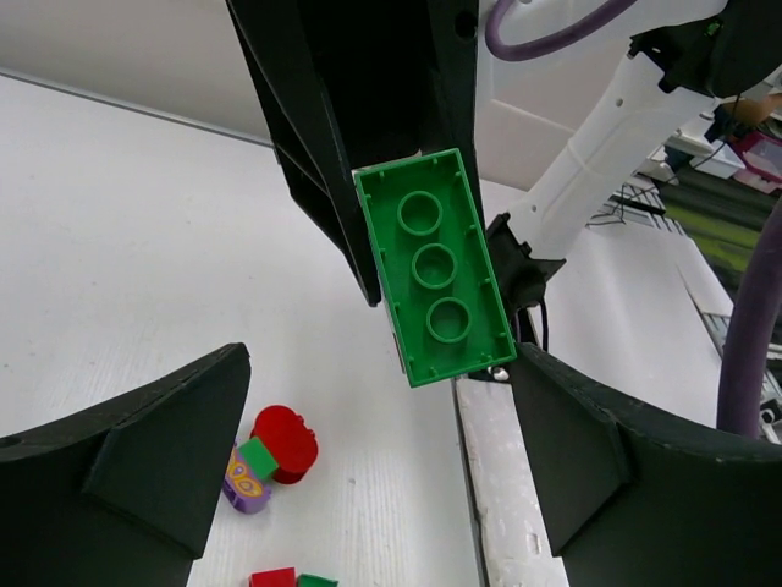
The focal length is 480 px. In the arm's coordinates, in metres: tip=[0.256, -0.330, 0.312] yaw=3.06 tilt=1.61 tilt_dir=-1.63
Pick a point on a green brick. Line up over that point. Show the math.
Green brick: at (433, 262)
Spot straight below the gripper: (375, 352)
Offset right in the image ≈ 0.007 m
Offset up in the image ≈ 0.013 m
Image right, in the arm's axes = (cos(yaw), sin(yaw)) = (cos(3.06), sin(3.06)) = (-0.997, 0.082)
Image up, in the arm's axes = (-sin(yaw), cos(yaw)) = (-0.082, -0.997)
Move = offset right * image right + offset up * image up = 0.007 * (-0.997, 0.082) + 0.013 * (-0.082, -0.997) = (-0.008, -0.012) m
New position = tip + move = (0.256, -0.330) + (-0.008, -0.012) = (0.248, -0.342) m
Distance to move = sqrt((-0.008)^2 + (-0.012)^2) = 0.014 m
Lined up already (within 0.02 m)? 0.014 < 0.02, so yes
